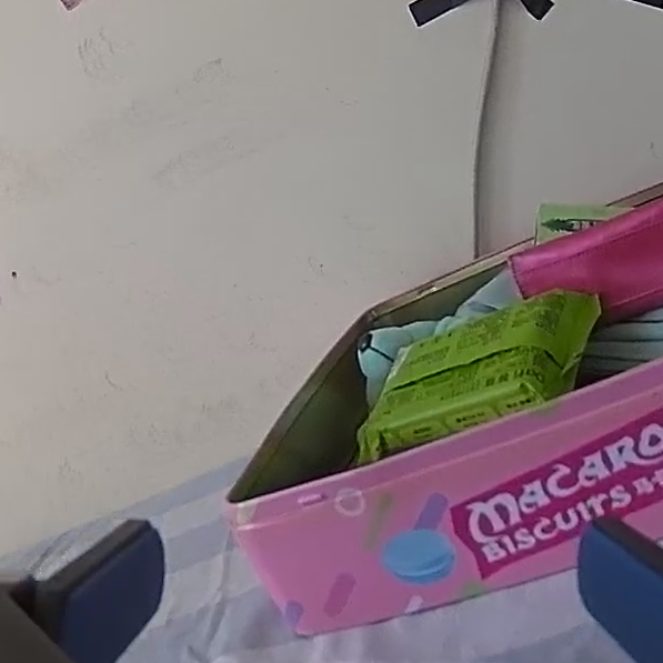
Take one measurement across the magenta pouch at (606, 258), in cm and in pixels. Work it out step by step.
Physical size ≈ 4.8 cm
Opposite edges: (594, 225), (629, 317)
Apparent size = √((629 - 594)² + (317 - 225)²) = 98 px
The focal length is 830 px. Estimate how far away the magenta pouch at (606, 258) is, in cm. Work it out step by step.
Distance = focal length × physical size / apparent size = 830 × 4.8 / 98 = 40.7 cm
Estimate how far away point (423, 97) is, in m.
0.574
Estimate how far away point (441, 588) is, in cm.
31.4
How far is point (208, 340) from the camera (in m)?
0.624
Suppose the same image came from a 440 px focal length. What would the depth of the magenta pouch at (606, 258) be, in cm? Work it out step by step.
Distance = focal length × physical size / apparent size = 440 × 4.8 / 98 = 21.6 cm
